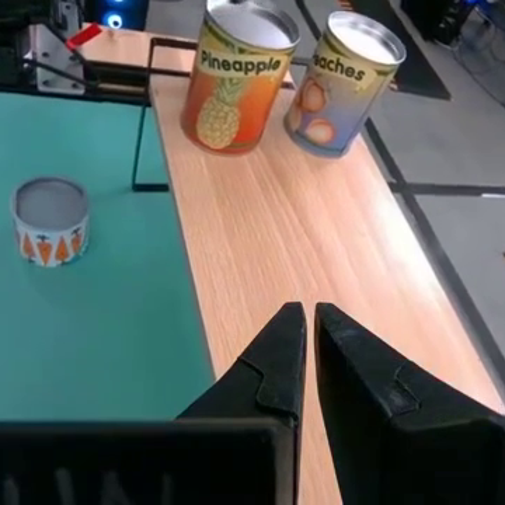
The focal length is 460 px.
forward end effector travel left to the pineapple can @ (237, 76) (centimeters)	23.8
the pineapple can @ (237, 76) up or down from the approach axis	up
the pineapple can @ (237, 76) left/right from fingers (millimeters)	left by 38
